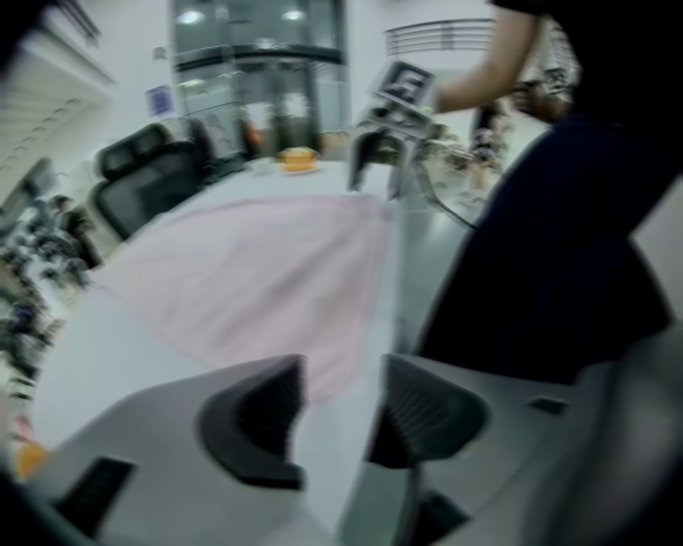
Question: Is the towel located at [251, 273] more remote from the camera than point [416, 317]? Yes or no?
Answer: No.

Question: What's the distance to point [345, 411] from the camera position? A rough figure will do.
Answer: 108 mm.

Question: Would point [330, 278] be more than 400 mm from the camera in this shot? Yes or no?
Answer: No.

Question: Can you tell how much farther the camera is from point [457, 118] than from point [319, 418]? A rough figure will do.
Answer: 2676 mm.

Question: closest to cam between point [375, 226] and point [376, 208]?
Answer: Point [375, 226].

